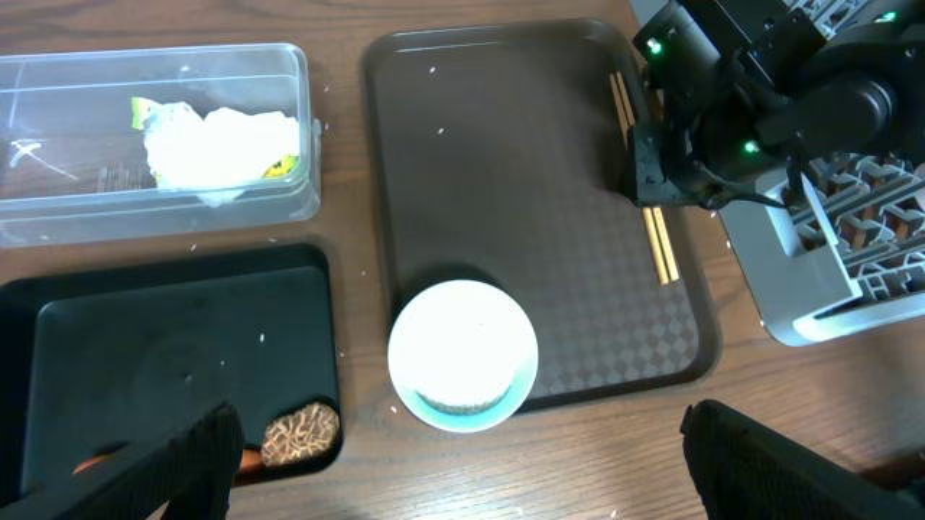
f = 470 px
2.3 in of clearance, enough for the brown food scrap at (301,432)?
Yep.
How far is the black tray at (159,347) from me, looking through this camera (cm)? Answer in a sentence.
The z-distance from the camera to the black tray at (159,347) is 41 cm.
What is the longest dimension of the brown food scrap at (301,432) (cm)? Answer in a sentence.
At its longest, the brown food scrap at (301,432) measures roughly 6 cm.
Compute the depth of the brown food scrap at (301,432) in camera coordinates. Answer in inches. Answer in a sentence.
The brown food scrap at (301,432) sits 15 in from the camera.
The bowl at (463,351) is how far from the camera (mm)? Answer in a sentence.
The distance between the lens and the bowl at (463,351) is 412 mm.
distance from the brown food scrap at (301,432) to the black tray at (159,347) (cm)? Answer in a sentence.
The segment joining the brown food scrap at (301,432) and the black tray at (159,347) has a length of 15 cm.
